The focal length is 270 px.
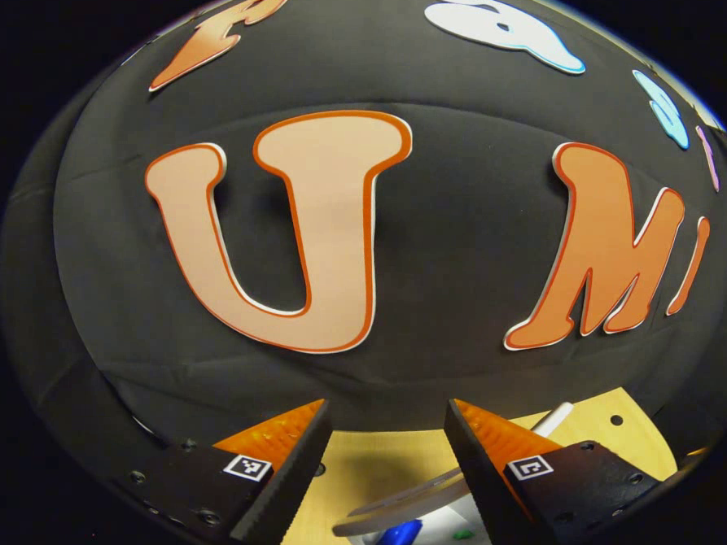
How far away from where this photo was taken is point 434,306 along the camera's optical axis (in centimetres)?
28.5

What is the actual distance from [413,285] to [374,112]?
201mm

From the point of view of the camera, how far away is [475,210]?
0.234 meters

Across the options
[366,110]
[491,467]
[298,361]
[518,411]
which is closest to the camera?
[491,467]

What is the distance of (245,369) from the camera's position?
36.8 centimetres

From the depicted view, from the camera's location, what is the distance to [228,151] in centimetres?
22.4

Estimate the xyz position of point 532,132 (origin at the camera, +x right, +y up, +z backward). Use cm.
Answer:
(16.9, 17.1, -19.3)

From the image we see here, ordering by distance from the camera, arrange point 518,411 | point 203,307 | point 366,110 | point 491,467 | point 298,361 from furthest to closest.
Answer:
point 518,411
point 298,361
point 203,307
point 366,110
point 491,467

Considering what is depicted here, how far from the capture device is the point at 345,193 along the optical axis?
22.8 cm

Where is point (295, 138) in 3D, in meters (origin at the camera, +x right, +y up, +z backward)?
(-0.064, 0.140, -0.206)

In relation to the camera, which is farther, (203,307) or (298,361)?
(298,361)

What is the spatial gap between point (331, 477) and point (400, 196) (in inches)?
26.17

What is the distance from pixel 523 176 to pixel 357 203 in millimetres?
173

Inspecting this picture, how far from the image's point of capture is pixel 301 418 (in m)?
0.115

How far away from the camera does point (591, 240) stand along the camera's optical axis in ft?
0.755

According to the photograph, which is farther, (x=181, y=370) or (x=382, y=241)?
(x=181, y=370)

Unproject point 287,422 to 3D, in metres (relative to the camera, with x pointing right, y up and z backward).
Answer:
(-0.040, -0.084, -0.107)

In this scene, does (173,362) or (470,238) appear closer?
(470,238)

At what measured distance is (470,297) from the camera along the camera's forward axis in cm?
27.7

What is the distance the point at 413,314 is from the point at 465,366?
0.140 m

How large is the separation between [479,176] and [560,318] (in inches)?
9.80

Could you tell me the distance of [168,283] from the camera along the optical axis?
291mm

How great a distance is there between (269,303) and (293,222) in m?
0.121
